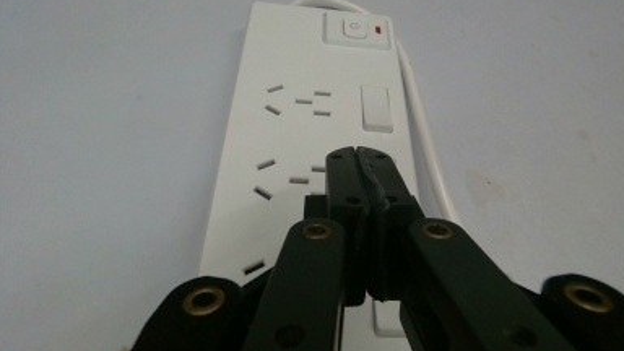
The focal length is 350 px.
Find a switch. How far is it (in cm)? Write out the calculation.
Location: (377, 122)
Endpoints: (363, 110), (389, 108)
Span in the image = √((389 - 363)² + (110 - 108)²) = 26 px
True span ≈ 1.3 cm
Depth = focal length · true span / span in the image = 350 · 1.3 / 26 = 17.5 cm
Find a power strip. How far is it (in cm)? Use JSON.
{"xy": [317, 104], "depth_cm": 17.1}
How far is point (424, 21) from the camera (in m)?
0.254
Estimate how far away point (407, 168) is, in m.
0.156
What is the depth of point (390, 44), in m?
0.200
